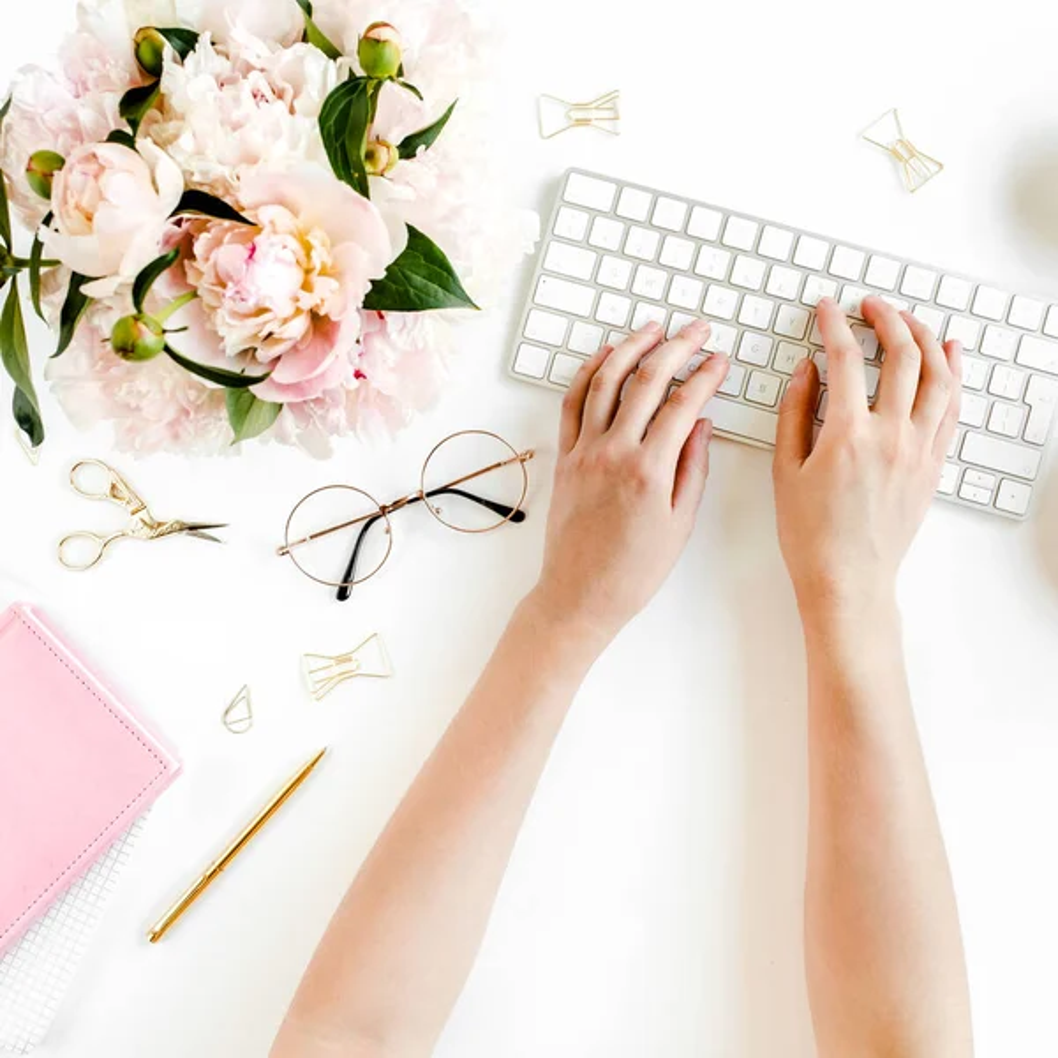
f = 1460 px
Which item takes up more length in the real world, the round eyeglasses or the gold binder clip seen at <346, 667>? round eyeglasses
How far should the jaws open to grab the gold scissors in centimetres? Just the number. 4.9
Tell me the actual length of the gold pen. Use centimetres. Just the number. 13.5
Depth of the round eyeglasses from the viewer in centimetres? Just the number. 76.2
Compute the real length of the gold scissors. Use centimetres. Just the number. 8.5
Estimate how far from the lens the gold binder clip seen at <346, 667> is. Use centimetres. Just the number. 76.9
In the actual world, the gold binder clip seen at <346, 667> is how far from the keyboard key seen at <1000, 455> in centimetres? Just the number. 35.4
